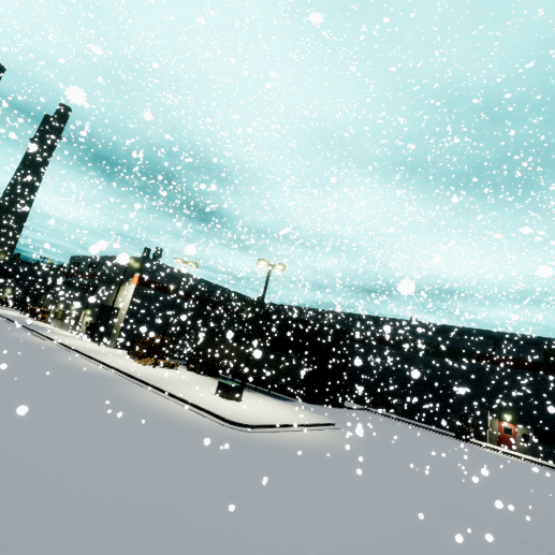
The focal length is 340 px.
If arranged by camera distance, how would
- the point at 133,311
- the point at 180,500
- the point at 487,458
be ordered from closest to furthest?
the point at 180,500
the point at 487,458
the point at 133,311

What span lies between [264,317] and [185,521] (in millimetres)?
33638

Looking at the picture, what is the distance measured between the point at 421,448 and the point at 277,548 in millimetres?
20408

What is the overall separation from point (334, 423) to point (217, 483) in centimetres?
1575

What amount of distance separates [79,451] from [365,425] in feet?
77.4

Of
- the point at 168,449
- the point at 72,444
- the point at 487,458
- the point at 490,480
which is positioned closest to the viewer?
the point at 72,444

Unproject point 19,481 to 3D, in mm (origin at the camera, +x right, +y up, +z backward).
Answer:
(-5909, -4662, -8286)

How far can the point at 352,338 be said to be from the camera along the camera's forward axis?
4620 cm

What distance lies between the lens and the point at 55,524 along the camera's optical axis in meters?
7.08

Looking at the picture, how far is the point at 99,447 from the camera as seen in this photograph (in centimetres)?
1136

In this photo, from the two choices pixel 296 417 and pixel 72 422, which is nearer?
pixel 72 422

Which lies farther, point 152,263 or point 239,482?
point 152,263

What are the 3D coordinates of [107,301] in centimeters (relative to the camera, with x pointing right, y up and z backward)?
(-2142, -294, -4389)

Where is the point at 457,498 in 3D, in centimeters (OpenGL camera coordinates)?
(760, -927, -1515)

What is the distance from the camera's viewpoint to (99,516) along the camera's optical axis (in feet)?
25.2

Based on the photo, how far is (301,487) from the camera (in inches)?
475

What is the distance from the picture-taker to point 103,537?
7.05 m

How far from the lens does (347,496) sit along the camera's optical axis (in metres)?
12.3

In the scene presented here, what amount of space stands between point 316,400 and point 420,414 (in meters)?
12.8

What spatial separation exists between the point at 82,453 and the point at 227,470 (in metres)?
4.50

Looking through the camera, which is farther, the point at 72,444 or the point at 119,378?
the point at 119,378

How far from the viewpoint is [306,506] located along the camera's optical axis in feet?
35.3

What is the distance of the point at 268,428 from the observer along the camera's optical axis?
63.1 ft
